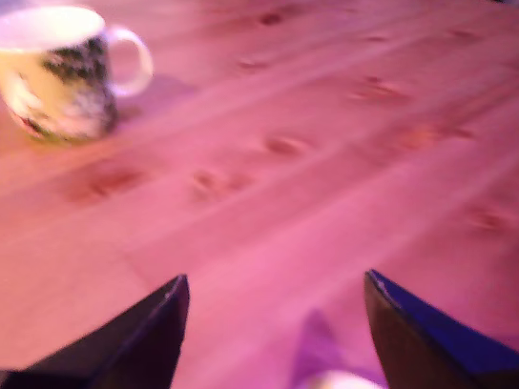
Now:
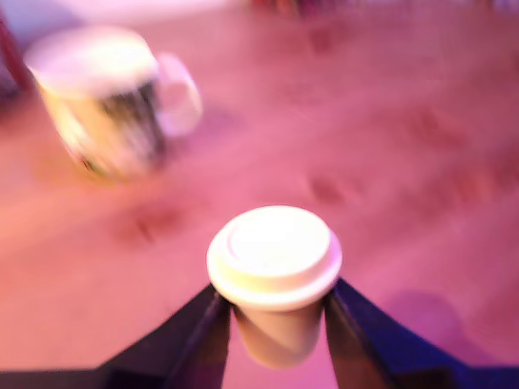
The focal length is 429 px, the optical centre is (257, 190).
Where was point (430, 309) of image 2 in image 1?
[378, 241]
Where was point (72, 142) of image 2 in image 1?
[16, 105]
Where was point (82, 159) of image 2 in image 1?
[27, 121]
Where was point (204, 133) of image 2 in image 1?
[155, 97]
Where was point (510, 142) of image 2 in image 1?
[448, 97]
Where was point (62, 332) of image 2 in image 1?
[16, 284]
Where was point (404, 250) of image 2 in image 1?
[353, 193]
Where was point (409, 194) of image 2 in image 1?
[357, 146]
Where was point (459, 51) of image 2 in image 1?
[400, 20]
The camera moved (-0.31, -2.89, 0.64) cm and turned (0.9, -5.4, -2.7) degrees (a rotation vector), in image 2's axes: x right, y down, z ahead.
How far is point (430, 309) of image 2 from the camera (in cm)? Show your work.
In image 1: (378, 241)
Lens distortion: small
Without the rotation = (378, 241) rotated by (-0.9, 5.4, 2.7) degrees = (420, 256)
Parallax in y = 256 − 309 = -53 px
Pixels from centre = 256 − 190 = 66 px
Depth = (focal length × move down − pixels from centre × move ahead) / parallax = (429 × (-2.89) − 66 × 0.64) / (-53) = (-1239.81 − 42.24) / (-53) = -1282.05 / (-53) = 24.2 cm
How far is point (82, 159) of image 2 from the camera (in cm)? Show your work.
In image 1: (27, 121)
Lens distortion: small
Without the rotation = (27, 121) rotated by (-0.9, 5.4, 2.7) degrees = (80, 121)
Parallax in y = 121 − 159 = -38 px
Pixels from centre = 121 − 190 = -69 px
Depth = (focal length × move down − pixels from centre × move ahead) / parallax = (429 × (-2.89) − (-69) × 0.64) / (-38) = (-1239.81 − (-44.16)) / (-38) = -1195.65 / (-38) = 31.5 cm
